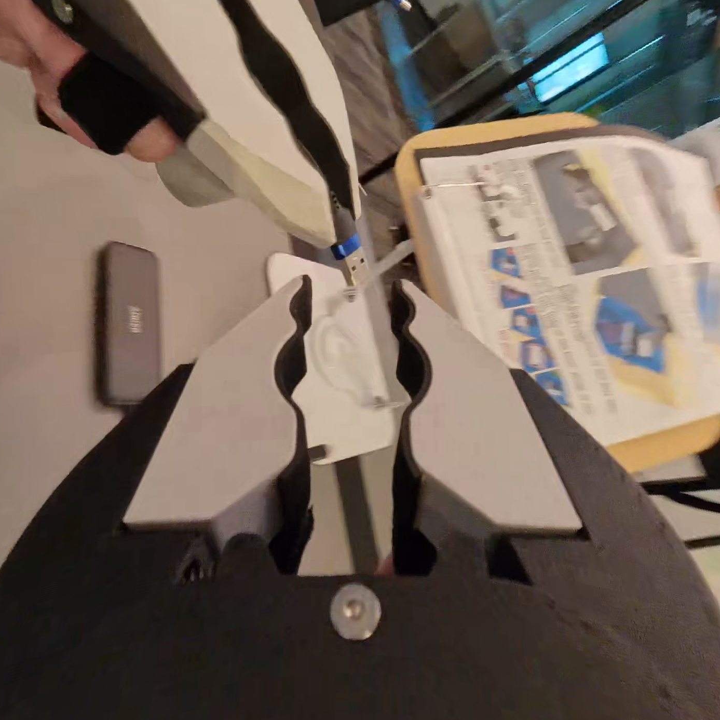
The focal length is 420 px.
<question>Which has the larger distance to the camera, the spot at (x=440, y=385) or the spot at (x=546, y=389)?</question>
<answer>spot at (x=546, y=389)</answer>
<question>What depth would a depth sensor at the camera report for the spot at (x=325, y=104)? [cm] Just the number.</question>
<answer>13.9</answer>
<question>distance from the spot at (x=561, y=394) to the spot at (x=546, y=389)? [cm] Just the number.</question>
<answer>1.3</answer>
